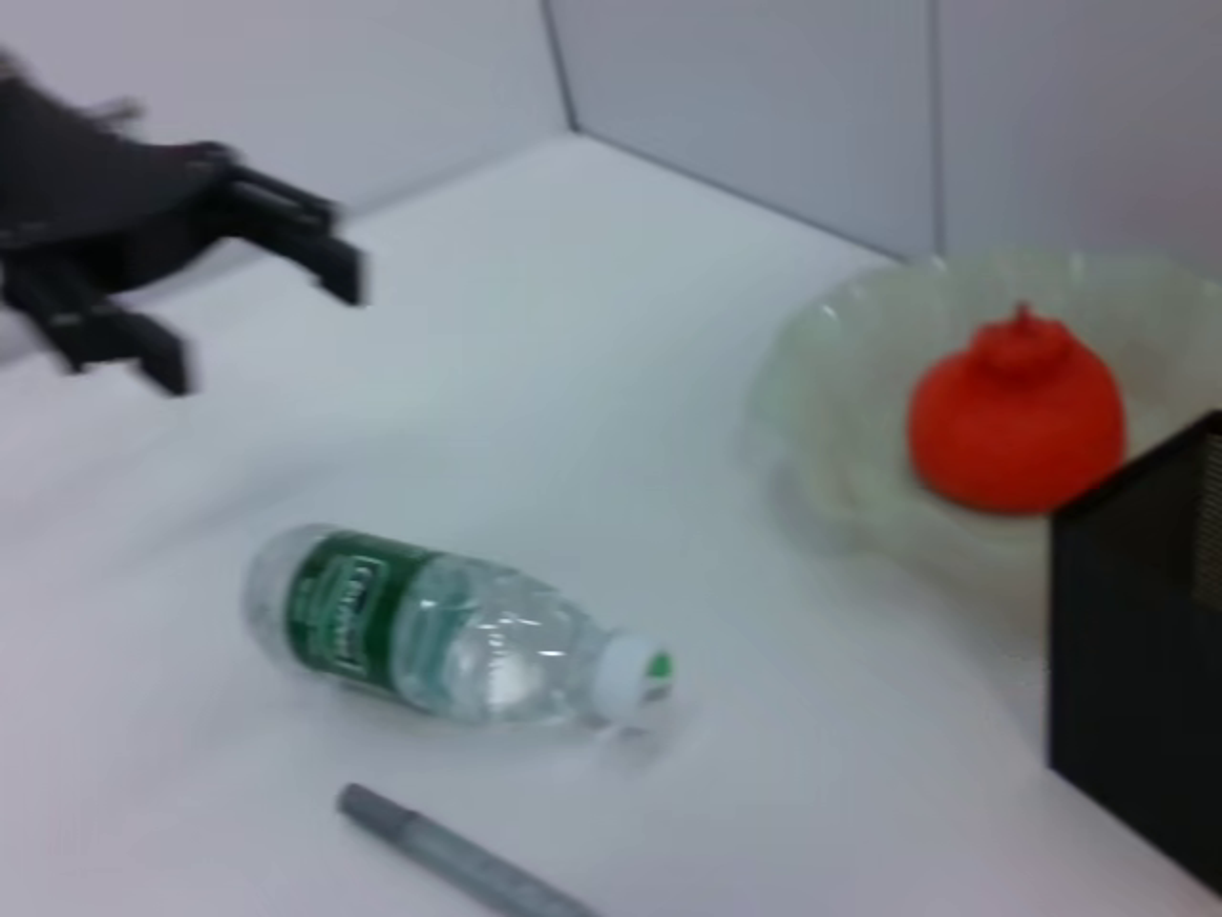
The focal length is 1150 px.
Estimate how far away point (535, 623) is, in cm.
42.3
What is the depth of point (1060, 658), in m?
0.353
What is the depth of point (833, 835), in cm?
38.2
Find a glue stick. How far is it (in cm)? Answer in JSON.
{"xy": [459, 864], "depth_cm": 38.7}
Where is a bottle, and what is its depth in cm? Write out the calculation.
Pixel: (447, 631)
Edges: (438, 717), (478, 558)
Size in the image = sqrt((478 - 438)^2 + (717 - 558)^2) = 164 px
Physical size ≈ 6.1 cm
Depth = focal length * physical size / size in the image = 1150 * 6.1 / 164 = 42.8 cm
